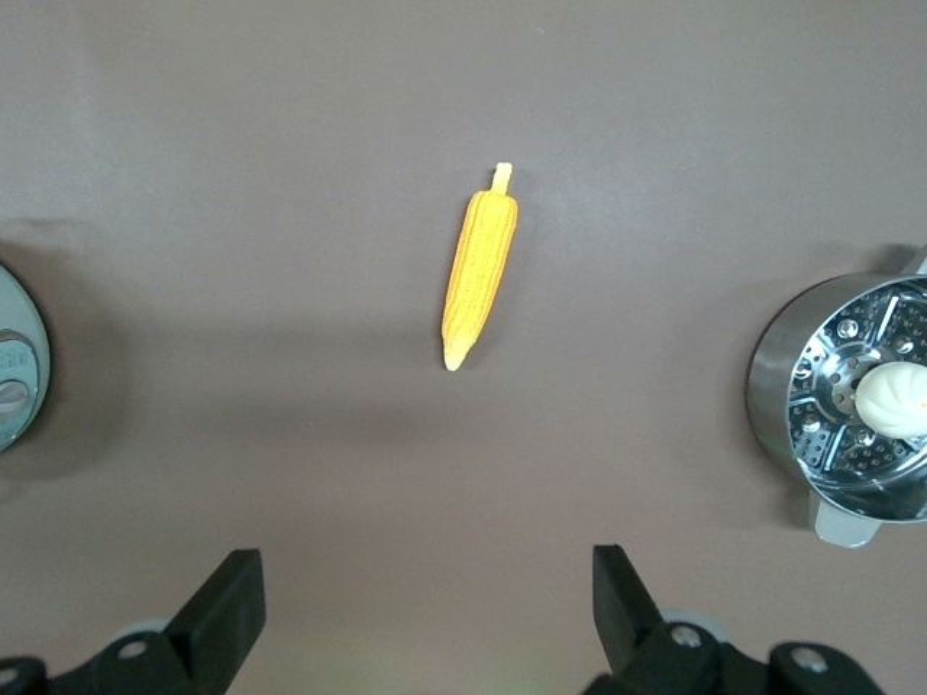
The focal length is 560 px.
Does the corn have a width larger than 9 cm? No
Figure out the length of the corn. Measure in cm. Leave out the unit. 20.8
